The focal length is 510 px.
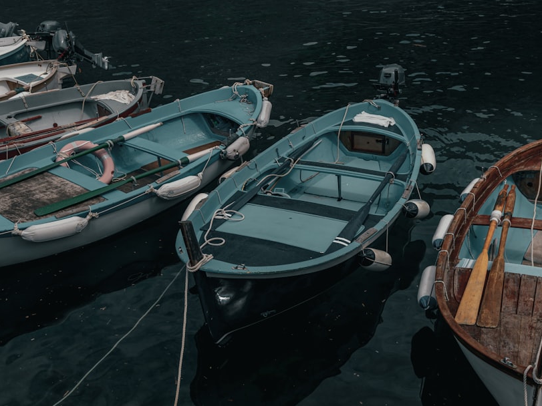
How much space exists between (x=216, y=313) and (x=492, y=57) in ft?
67.1

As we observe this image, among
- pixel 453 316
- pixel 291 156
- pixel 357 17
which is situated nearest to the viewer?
pixel 453 316

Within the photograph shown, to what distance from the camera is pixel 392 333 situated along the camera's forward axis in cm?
1000

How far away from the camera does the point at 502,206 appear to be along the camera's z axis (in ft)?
32.6

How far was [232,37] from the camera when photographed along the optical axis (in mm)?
29215

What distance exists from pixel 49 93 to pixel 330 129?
1011cm

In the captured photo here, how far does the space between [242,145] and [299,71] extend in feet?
35.9

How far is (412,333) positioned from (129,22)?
29893mm

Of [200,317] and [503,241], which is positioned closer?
[503,241]

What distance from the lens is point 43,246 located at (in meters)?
11.7

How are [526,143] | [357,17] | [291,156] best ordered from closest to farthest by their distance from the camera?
1. [291,156]
2. [526,143]
3. [357,17]

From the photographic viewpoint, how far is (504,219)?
9.39 m

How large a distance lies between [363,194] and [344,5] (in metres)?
24.9

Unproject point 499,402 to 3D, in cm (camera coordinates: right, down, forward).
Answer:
(333, 291, 729)

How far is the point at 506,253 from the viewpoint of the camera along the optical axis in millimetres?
10025

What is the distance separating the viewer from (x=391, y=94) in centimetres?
1566

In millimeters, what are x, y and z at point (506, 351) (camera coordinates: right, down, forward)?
(3422, 2164, 7272)

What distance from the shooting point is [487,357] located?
672 cm

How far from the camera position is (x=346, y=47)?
26.6m

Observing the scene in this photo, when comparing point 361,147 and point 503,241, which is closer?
point 503,241

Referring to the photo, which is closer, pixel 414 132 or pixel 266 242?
pixel 266 242

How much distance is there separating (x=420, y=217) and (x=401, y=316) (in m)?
2.31

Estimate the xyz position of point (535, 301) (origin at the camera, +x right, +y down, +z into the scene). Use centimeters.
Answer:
(426, 159, 804)
